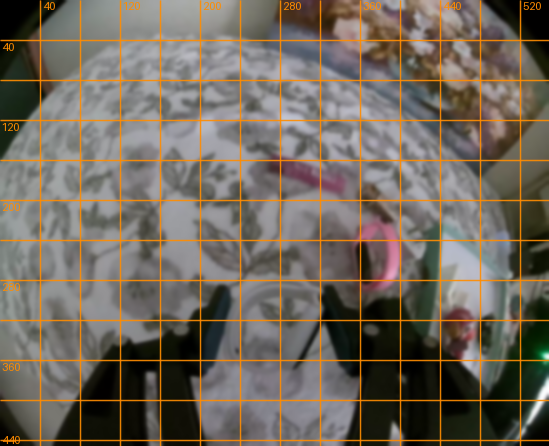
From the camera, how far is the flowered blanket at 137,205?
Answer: Estimated at 6.6 inches.
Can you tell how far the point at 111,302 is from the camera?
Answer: Roughly 5.5 inches from the viewpoint.
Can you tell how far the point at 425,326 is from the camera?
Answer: Roughly 6.4 inches from the viewpoint.
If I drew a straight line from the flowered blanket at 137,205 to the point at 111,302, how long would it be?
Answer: 3.7 inches or so.
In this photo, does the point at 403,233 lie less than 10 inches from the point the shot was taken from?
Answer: yes
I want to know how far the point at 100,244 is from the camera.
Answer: Somewhere near 5.9 inches.
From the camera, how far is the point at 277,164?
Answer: Close to 7.8 inches.
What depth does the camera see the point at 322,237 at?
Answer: Roughly 7.6 inches from the viewpoint.
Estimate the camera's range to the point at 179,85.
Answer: Around 8.9 inches.
